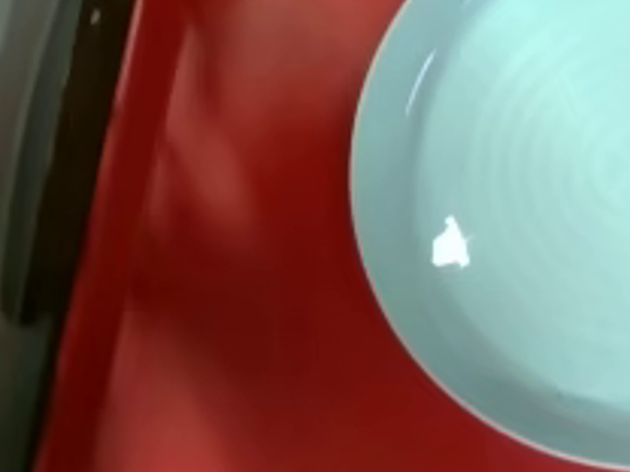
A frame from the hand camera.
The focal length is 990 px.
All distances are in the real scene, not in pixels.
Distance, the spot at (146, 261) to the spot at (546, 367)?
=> 16.4 centimetres or so.
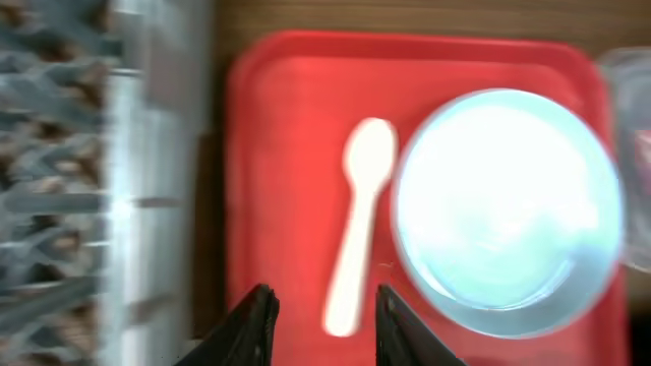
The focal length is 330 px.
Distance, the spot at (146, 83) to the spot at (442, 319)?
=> 25.1 centimetres or so.
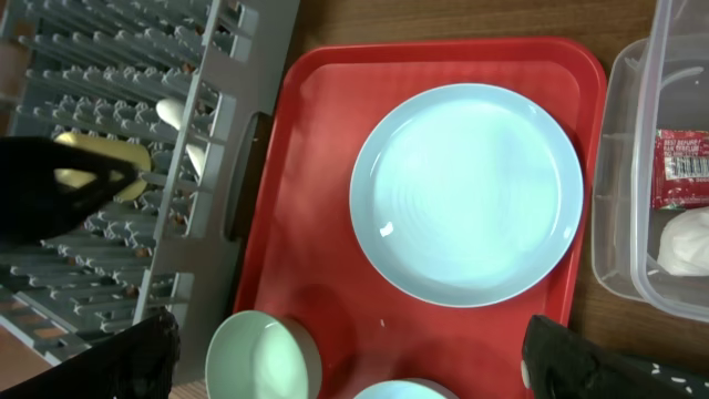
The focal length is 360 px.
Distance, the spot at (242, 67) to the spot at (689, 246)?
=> 39.1 centimetres or so.
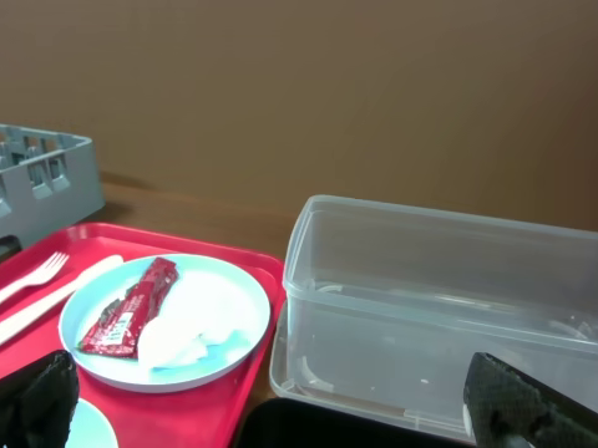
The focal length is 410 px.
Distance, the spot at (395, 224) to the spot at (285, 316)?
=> 14.4 centimetres or so.
